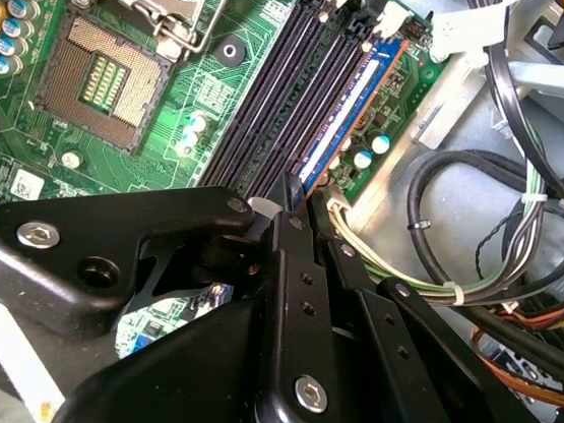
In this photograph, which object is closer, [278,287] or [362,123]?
[278,287]

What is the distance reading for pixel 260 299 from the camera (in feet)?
0.299

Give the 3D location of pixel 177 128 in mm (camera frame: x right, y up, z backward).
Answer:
(-44, 35, -170)

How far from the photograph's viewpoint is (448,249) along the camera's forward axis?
0.213 meters

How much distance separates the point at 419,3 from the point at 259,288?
13.5cm

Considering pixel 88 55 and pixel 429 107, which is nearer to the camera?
pixel 88 55

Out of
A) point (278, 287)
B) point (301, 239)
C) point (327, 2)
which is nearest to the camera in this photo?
point (278, 287)

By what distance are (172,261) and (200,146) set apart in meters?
0.086

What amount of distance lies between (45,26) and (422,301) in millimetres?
166

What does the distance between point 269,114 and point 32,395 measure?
0.130 m

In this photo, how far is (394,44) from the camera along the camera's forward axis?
157 millimetres

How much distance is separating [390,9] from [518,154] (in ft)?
0.334

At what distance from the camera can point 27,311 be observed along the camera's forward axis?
64mm

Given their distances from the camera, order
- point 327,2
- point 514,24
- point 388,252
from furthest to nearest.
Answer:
point 388,252, point 514,24, point 327,2

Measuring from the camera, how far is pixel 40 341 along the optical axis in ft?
0.205

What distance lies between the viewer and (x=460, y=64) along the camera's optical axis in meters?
0.172

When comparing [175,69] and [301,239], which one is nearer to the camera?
[301,239]

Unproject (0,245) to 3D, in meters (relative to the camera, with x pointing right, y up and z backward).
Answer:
(-0.045, -0.005, -0.063)

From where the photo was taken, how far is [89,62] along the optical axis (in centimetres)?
15.5

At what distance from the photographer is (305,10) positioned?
15.0cm

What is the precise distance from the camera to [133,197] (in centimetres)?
9.1

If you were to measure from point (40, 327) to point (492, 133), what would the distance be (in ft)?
0.650

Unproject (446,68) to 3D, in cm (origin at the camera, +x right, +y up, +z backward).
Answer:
(7.1, 6.1, -17.2)
